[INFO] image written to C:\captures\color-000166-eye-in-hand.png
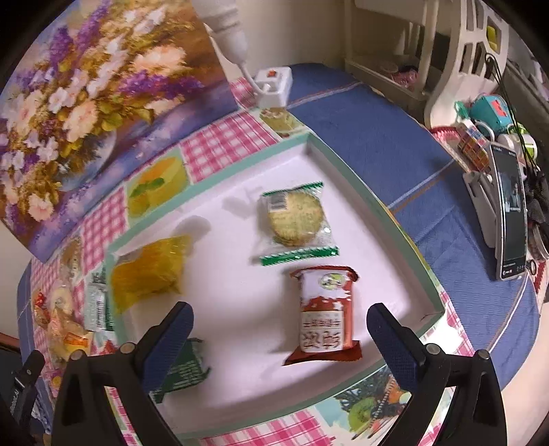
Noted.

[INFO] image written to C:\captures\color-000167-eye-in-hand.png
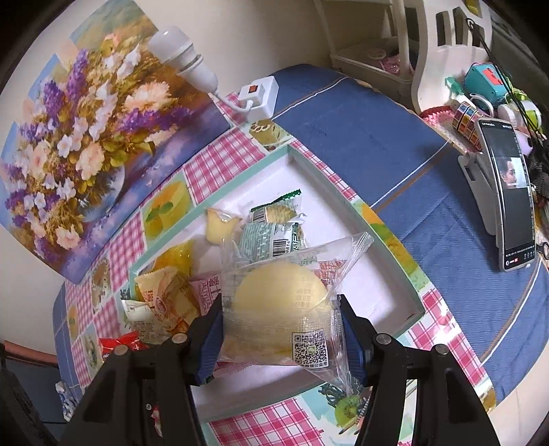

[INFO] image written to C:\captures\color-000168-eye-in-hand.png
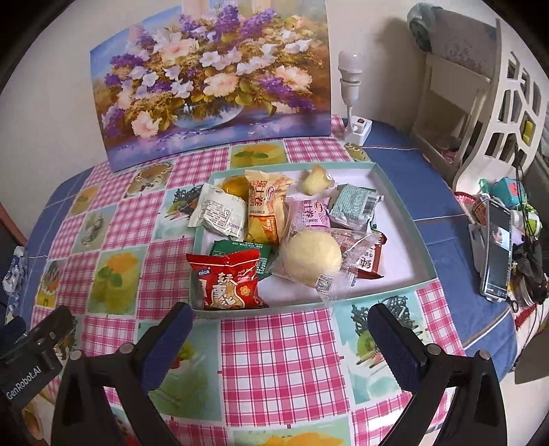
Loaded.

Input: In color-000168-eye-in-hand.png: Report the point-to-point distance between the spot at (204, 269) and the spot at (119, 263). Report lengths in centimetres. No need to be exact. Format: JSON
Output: {"value_cm": 21}
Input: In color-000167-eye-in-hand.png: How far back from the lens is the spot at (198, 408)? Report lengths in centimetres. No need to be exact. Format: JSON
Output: {"value_cm": 19}
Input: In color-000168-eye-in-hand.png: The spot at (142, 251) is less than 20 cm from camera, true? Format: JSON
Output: {"value": false}
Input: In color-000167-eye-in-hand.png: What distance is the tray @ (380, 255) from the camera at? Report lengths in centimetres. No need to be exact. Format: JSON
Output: {"value_cm": 18}
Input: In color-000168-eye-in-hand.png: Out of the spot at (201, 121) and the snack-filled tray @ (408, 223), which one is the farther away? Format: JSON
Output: {"value": "spot at (201, 121)"}
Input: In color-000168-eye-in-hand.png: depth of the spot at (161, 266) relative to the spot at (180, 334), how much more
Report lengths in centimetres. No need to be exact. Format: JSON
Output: {"value_cm": 18}
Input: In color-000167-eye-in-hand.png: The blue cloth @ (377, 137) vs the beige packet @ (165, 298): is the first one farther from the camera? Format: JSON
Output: {"value": true}
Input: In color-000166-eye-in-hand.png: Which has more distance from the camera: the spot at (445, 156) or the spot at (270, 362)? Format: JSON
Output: {"value": "spot at (445, 156)"}
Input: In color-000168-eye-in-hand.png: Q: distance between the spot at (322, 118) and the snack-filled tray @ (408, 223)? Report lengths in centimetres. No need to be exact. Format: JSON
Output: {"value_cm": 31}
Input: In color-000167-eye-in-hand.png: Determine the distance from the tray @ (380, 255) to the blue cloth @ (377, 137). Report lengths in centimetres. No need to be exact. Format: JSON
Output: {"value_cm": 17}
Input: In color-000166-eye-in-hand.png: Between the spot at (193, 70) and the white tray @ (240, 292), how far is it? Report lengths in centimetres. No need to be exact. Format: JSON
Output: {"value_cm": 33}
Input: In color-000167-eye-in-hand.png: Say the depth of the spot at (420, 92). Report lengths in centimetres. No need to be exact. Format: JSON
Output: {"value_cm": 20}
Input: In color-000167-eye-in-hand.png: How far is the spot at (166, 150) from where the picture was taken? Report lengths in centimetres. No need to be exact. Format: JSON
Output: {"value_cm": 32}
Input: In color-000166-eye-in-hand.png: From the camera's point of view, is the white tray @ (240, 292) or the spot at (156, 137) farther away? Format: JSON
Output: {"value": "spot at (156, 137)"}
